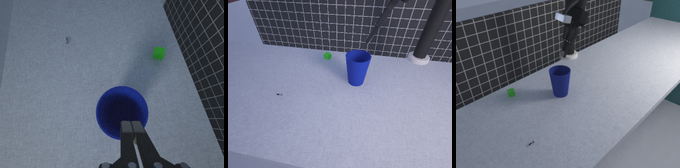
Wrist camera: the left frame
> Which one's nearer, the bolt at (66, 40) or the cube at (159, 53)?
The cube.
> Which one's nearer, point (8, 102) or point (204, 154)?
Point (204, 154).
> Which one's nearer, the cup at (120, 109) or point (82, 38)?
The cup at (120, 109).
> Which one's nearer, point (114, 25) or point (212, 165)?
Point (212, 165).
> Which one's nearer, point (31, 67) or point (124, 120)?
Point (124, 120).
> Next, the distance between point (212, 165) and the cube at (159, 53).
280 millimetres.
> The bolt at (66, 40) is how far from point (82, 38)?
45 millimetres.
